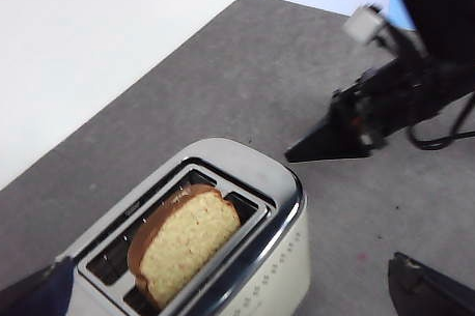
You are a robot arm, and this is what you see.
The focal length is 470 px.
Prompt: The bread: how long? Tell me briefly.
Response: I make the bread about 104 millimetres.

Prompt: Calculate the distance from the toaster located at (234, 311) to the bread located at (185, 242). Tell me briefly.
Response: The distance is about 72 millimetres.

